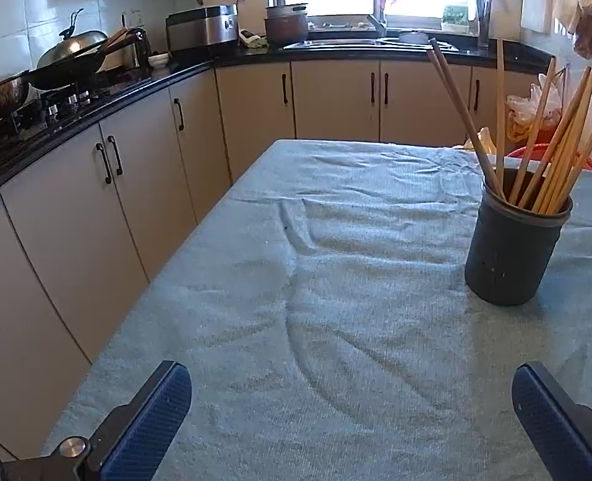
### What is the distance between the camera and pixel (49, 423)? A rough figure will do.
Roughly 78cm from the viewpoint.

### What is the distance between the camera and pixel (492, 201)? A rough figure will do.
Roughly 26cm from the viewpoint.

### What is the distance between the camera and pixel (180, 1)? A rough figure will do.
Roughly 187cm from the viewpoint.

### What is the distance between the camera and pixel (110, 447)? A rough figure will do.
Roughly 7cm from the viewpoint.

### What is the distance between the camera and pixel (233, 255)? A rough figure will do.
Roughly 39cm from the viewpoint.

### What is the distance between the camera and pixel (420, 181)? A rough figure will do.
Roughly 50cm from the viewpoint.

